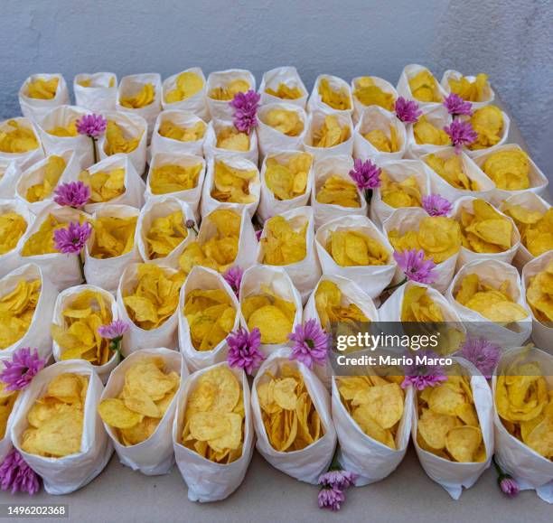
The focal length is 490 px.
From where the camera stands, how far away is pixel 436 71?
1605 mm

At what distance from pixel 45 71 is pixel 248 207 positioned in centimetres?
98

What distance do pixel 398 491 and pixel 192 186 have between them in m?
0.75

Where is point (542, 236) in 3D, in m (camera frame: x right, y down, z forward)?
(0.56, -0.05, 1.02)

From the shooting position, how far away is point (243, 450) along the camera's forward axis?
76cm

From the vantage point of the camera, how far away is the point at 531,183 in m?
1.17

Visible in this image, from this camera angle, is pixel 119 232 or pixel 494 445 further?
pixel 119 232

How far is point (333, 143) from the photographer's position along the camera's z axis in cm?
119

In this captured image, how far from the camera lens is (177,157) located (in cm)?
115

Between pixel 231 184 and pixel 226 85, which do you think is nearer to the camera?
pixel 231 184

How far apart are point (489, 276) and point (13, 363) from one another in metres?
0.89

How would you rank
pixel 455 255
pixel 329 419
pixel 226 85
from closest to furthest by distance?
pixel 329 419
pixel 455 255
pixel 226 85

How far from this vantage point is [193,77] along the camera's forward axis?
1352 millimetres

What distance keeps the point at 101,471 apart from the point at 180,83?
1.00 metres

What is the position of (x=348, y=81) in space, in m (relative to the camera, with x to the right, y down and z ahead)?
(0.23, -0.59, 1.59)

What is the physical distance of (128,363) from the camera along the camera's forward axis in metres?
0.83

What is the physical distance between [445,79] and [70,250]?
3.71ft

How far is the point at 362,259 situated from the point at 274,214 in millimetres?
254

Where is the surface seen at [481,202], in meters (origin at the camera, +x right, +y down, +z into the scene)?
(0.43, -0.12, 1.03)

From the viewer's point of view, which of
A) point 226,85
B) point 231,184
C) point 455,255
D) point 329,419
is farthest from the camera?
point 226,85

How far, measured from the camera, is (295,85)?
1389 mm

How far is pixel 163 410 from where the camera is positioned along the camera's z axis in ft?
2.60
